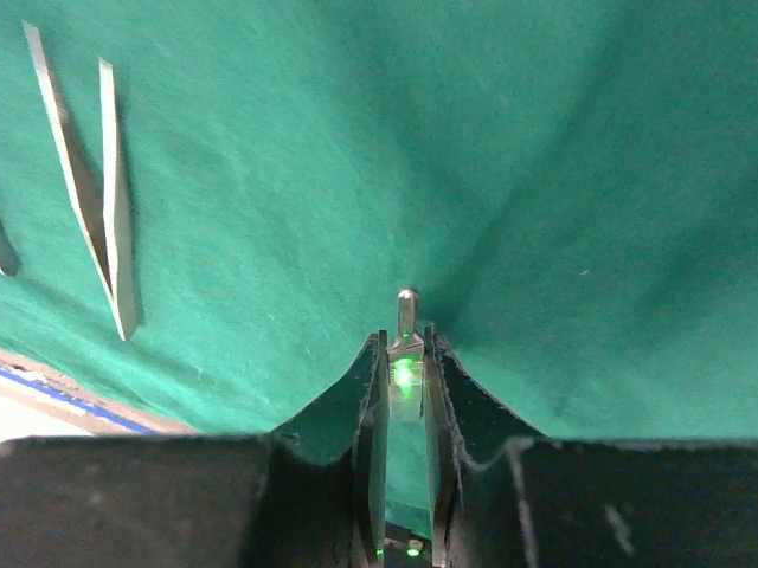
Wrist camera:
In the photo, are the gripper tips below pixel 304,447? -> nope
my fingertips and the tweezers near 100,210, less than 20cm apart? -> yep
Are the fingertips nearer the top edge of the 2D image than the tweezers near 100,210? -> nope
